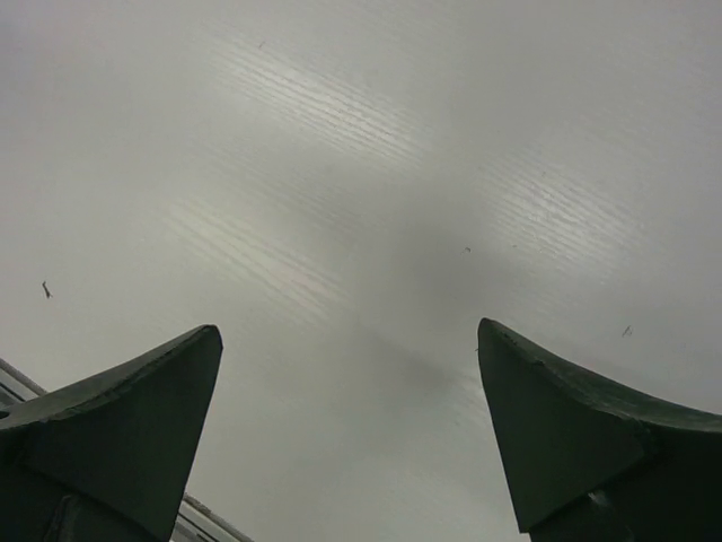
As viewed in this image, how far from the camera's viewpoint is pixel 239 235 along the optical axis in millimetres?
270

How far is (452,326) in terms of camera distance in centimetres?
24.7

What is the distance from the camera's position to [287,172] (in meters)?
0.26

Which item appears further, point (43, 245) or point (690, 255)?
point (43, 245)

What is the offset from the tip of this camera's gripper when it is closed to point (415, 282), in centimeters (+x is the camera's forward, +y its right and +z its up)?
(10.0, 3.8, 1.1)

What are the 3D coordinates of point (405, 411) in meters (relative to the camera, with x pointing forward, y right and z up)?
(0.258, 0.029, -0.084)

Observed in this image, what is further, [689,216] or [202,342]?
[689,216]

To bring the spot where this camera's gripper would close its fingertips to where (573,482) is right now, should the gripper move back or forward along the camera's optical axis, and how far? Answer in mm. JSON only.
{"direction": "back", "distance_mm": 70}

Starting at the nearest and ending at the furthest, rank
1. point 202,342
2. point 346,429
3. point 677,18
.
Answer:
point 202,342 < point 677,18 < point 346,429

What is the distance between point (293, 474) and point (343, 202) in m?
0.17

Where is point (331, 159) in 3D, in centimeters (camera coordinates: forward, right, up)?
(25.2, -1.5, 6.2)

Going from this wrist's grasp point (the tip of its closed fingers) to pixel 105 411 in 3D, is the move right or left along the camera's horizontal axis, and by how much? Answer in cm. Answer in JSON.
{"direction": "left", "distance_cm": 4.2}

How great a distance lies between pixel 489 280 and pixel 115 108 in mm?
253

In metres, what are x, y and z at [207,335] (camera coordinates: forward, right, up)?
(0.135, -0.046, -0.021)

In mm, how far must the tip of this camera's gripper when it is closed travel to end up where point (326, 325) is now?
116

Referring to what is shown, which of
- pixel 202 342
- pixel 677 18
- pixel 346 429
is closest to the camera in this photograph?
pixel 202 342

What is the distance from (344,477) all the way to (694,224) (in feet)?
0.78

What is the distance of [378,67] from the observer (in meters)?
0.24

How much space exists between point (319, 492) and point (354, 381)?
7.9cm

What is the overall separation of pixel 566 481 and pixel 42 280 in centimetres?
34.7

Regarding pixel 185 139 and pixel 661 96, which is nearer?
pixel 661 96

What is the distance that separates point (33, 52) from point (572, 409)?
0.37 metres

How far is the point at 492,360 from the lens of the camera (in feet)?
0.42

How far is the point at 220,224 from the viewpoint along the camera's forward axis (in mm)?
272

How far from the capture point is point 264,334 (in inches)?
10.75

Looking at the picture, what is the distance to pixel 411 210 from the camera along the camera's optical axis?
0.24 metres

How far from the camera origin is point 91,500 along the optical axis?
0.08 m
